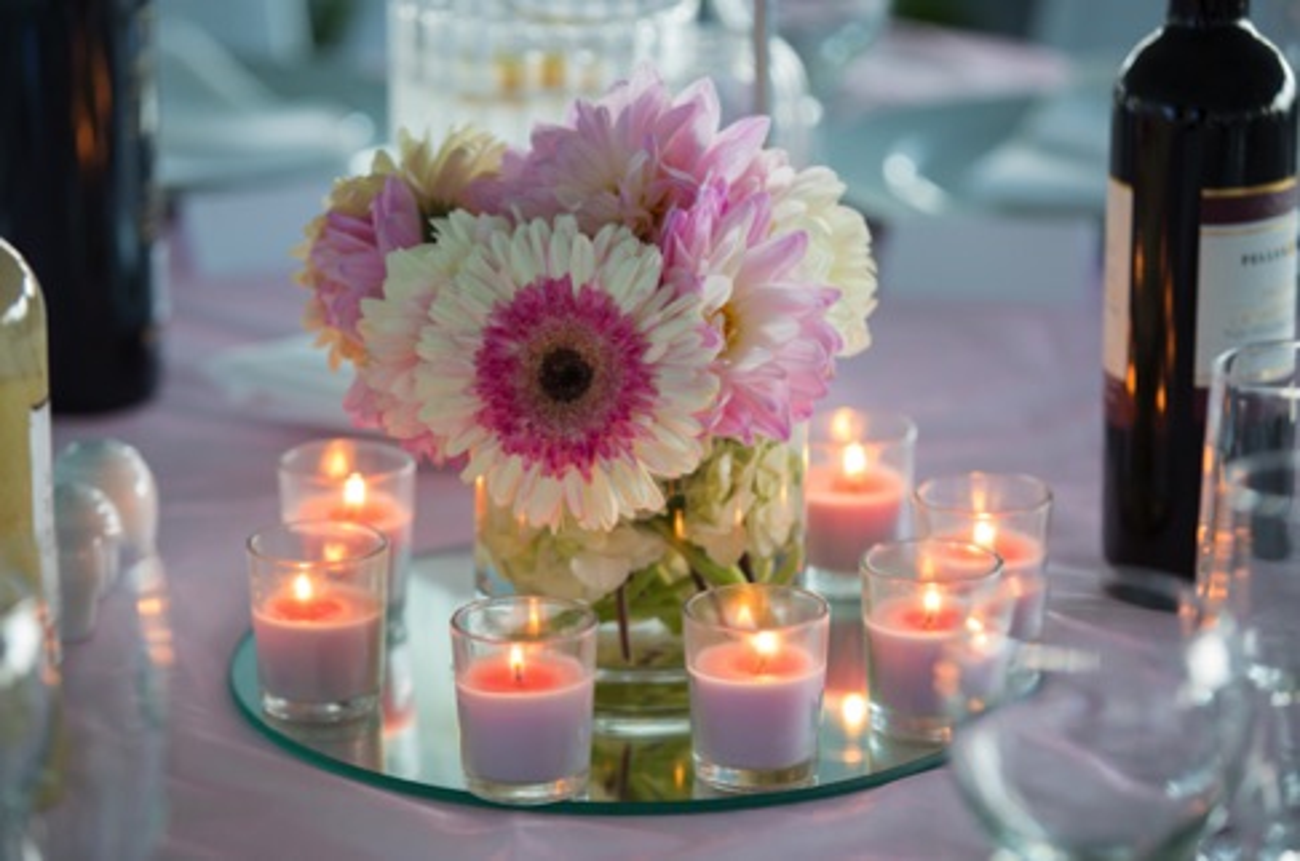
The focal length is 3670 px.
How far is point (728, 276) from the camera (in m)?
1.306
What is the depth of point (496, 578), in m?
1.412
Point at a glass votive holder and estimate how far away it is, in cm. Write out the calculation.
Position in the image: (921, 627)
Edge pixels: (894, 736), (940, 538)
Size in pixels = sqrt((940 - 894)^2 + (736 - 538)^2) = 203 px
True size ≈ 7.5 cm
Distance = focal length * true size / size in pixels = 3670 * 7.5 / 203 = 135.6 cm
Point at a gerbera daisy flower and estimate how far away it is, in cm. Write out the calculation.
Position in the image: (563, 373)
Edge pixels: (431, 252), (680, 474)
Size in pixels = sqrt((680 - 431)^2 + (474 - 252)^2) = 334 px
True size ≈ 11.8 cm
Distance = focal length * true size / size in pixels = 3670 * 11.8 / 334 = 129.7 cm
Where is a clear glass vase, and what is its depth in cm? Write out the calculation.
Position in the image: (656, 570)
Edge pixels: (482, 592), (801, 487)
Size in pixels = sqrt((801 - 482)^2 + (592 - 487)^2) = 336 px
True size ≈ 12.6 cm
Distance = focal length * true size / size in pixels = 3670 * 12.6 / 336 = 137.6 cm
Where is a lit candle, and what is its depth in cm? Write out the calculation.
Position in the image: (525, 696)
Edge pixels: (522, 597), (528, 803)
Size in pixels = sqrt((528 - 522)^2 + (803 - 597)^2) = 206 px
True size ≈ 7.3 cm
Distance = focal length * true size / size in pixels = 3670 * 7.3 / 206 = 130.1 cm
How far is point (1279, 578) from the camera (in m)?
1.251
